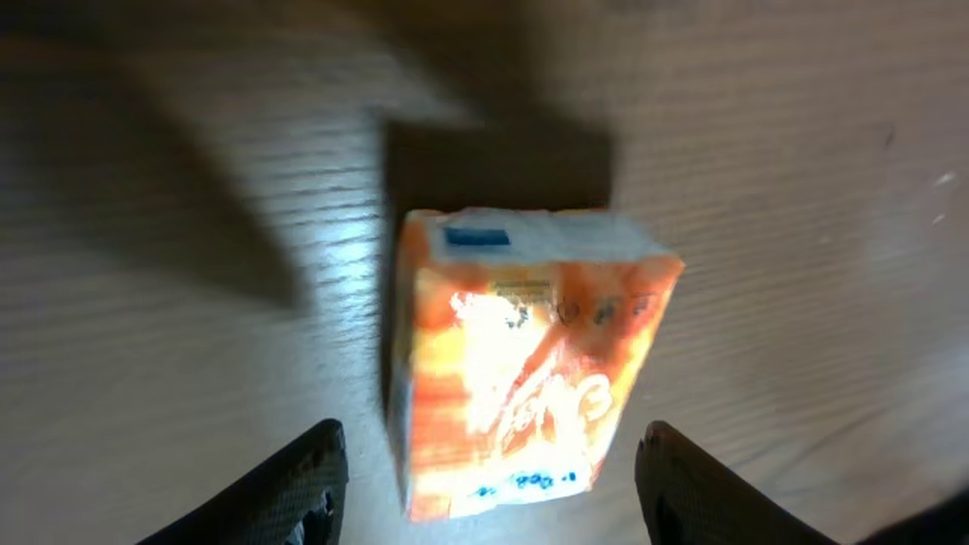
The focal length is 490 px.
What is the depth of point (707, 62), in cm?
10.3
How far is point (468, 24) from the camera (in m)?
0.084
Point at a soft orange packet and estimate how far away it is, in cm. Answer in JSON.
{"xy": [536, 288], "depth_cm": 8.3}
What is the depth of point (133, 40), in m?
0.071
